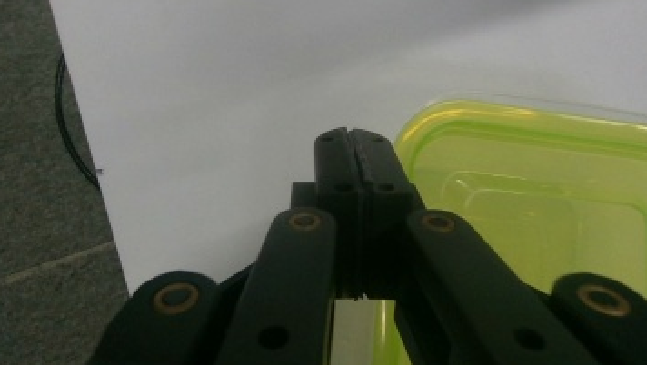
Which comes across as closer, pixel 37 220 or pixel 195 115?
pixel 195 115

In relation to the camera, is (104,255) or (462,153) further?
(104,255)

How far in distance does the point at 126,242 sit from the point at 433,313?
12.7 centimetres

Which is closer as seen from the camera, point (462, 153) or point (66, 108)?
point (462, 153)

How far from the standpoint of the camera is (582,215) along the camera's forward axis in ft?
0.556

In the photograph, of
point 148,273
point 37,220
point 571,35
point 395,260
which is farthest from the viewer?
point 37,220

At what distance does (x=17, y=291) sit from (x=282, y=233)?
0.907 m

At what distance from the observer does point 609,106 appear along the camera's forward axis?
0.174m

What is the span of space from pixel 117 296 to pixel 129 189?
0.723m

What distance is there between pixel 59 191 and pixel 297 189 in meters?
0.844

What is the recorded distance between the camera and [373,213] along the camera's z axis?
0.282ft

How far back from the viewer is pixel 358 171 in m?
0.096

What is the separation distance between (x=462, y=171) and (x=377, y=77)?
0.053 m

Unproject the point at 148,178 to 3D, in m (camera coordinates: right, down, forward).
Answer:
(-0.069, -0.001, 0.154)

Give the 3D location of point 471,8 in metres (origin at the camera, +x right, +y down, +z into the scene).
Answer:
(0.065, -0.077, 0.171)

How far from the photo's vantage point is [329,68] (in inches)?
6.46

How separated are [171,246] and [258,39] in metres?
0.091

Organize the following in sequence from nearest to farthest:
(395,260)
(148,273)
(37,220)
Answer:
(395,260), (148,273), (37,220)

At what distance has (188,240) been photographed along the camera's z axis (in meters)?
0.154

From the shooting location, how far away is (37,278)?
753 millimetres

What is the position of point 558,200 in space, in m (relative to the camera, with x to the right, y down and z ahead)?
(0.100, 0.008, 0.168)

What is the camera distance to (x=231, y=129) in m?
0.159

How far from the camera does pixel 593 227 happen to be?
0.170 metres
